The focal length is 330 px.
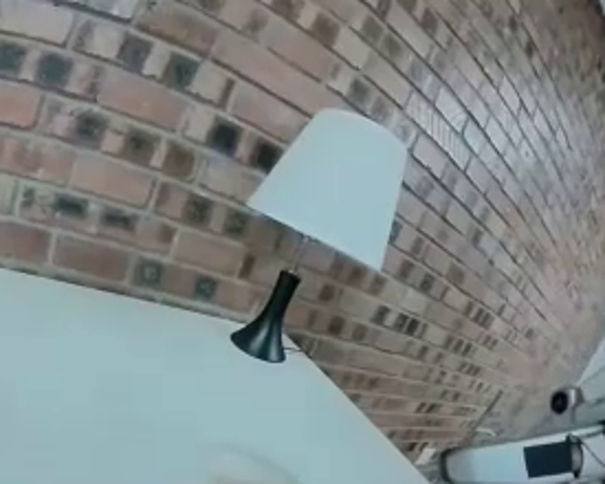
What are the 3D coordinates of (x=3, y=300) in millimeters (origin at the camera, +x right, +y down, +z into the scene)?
(-354, 46, 301)

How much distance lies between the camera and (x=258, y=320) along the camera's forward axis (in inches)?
20.05

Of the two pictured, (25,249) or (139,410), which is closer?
(139,410)

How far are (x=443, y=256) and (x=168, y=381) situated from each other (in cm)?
75.9

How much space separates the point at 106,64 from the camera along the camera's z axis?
1.372 feet

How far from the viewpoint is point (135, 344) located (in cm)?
34.8

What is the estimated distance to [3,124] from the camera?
0.359 metres

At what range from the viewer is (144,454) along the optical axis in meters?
0.191

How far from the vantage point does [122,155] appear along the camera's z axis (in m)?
0.453

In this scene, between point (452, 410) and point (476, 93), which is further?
point (452, 410)

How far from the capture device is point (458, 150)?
2.614 feet

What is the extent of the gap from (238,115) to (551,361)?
2070 millimetres

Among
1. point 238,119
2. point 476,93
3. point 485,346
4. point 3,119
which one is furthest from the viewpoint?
point 485,346

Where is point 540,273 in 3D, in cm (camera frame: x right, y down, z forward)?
(92.4, 7.1, 120.3)

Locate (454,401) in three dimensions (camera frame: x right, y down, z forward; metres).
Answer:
(0.607, 0.574, 1.145)

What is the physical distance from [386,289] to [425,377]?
0.419 meters

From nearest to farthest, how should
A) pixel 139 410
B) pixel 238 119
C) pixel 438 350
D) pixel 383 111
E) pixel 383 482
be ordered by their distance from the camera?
pixel 139 410 → pixel 383 482 → pixel 238 119 → pixel 383 111 → pixel 438 350

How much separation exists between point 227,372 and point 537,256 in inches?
48.58

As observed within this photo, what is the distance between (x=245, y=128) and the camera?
0.540 m

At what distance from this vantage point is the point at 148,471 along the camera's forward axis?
0.177 meters

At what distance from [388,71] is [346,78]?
0.326ft

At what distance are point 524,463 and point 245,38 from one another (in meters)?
0.604

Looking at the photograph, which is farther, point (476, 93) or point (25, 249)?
point (476, 93)
